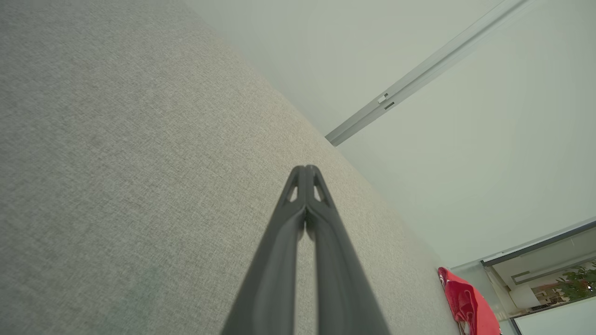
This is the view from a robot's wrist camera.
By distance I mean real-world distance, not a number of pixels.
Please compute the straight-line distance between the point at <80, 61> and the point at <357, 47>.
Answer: 661mm
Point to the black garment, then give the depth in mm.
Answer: Not visible
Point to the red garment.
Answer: <468, 304>
